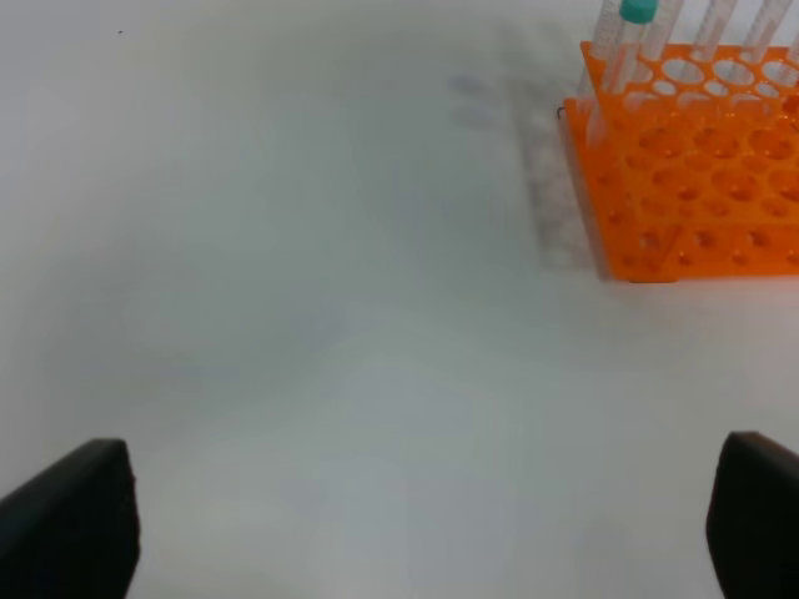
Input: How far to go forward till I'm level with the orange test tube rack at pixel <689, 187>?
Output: 31.6 cm.
